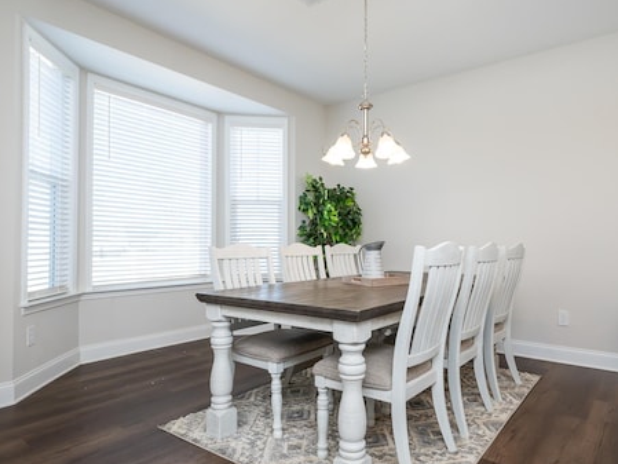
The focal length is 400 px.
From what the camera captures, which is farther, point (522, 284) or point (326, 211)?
point (326, 211)

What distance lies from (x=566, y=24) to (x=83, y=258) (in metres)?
4.46

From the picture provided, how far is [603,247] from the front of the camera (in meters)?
3.06

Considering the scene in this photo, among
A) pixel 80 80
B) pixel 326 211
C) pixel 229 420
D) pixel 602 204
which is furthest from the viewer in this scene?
pixel 326 211

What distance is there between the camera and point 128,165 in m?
4.01

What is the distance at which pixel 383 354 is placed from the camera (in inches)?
74.7

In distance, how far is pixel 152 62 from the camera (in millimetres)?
3589

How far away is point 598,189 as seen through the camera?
10.2ft

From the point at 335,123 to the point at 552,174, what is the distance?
274cm

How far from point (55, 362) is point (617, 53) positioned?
200 inches

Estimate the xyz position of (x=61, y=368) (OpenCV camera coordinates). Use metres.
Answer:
(-1.90, 1.06, 3.28)

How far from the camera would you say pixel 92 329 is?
12.0 ft

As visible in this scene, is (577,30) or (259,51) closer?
(577,30)

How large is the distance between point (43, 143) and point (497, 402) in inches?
146

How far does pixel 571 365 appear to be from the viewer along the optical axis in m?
3.14

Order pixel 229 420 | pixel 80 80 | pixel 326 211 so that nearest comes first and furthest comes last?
pixel 229 420
pixel 80 80
pixel 326 211

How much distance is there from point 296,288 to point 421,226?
7.36 feet

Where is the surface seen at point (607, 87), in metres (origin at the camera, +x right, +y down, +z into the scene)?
(2.49, -1.20, 3.10)

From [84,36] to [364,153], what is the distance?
2.28m

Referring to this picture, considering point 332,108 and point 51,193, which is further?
point 332,108

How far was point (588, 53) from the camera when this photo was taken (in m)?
3.21

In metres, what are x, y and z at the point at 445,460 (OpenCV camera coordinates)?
(0.65, 1.09, 1.80)

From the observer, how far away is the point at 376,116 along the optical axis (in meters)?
4.68
